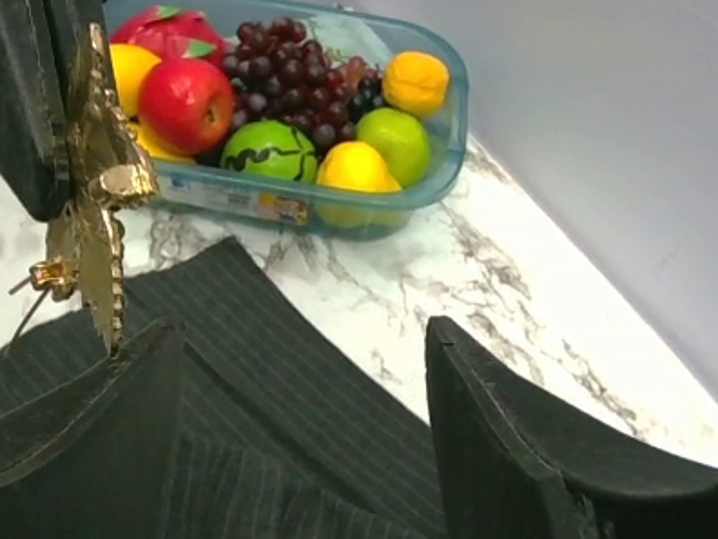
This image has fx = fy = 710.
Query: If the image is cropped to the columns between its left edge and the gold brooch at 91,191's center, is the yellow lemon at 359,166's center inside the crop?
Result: No
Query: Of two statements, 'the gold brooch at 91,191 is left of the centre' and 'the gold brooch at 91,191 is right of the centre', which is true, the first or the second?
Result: The first
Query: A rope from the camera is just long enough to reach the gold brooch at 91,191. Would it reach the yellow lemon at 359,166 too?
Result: No
